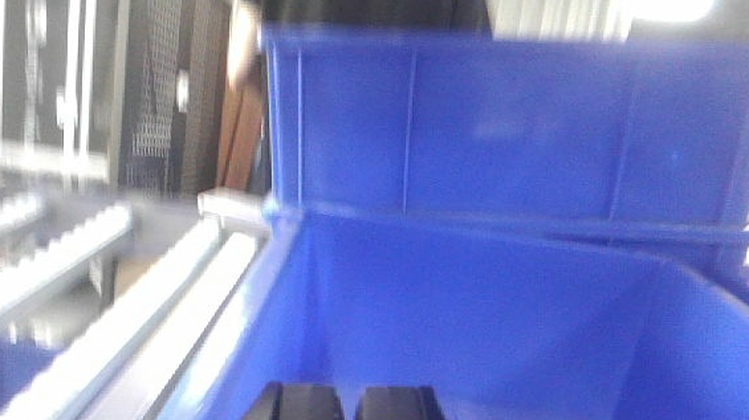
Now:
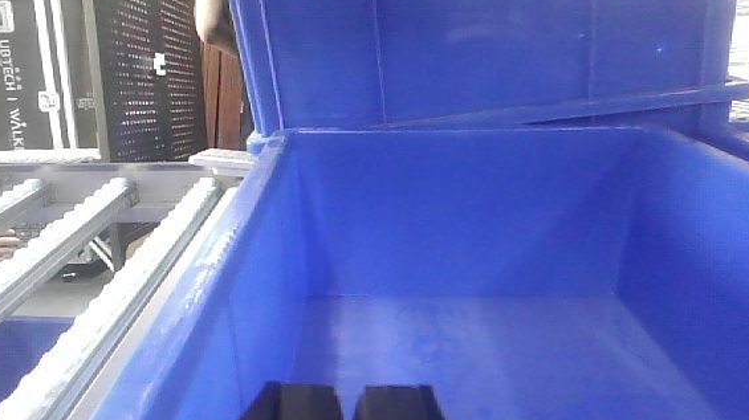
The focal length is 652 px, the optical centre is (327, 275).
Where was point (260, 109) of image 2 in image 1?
[281, 177]
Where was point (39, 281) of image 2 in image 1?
[24, 309]
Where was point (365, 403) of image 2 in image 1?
on the gripper
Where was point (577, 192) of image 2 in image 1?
[587, 311]
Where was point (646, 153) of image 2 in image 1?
[661, 284]
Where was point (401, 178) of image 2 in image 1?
[411, 269]
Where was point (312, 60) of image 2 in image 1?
[340, 139]
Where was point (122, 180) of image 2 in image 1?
[127, 213]
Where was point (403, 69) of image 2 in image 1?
[429, 162]
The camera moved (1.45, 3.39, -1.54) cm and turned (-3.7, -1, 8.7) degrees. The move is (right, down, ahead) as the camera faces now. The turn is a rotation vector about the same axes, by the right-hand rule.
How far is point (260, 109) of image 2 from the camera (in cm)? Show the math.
Same point in image 1: (281, 177)
Lens distortion: small
Corrected for the turn = (281, 177) rotated by (3.7, 1, -8.7) degrees = (274, 141)
Shift in y = 141 - 109 = 32 px
Pixels from centre = 141 - 275 = -134 px
Depth = (focal length × move down - pixels from centre × move ahead) / shift = (652 × 3.39 - (-134) × (-1.54)) / 32 = (2210.28 - 206.36) / 32 = 2003.92 / 32 = 62.6 cm
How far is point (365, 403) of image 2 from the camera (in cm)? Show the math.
Same point in image 1: it moves with the camera, so can't triangulate
Depth ≈ 11.0 cm
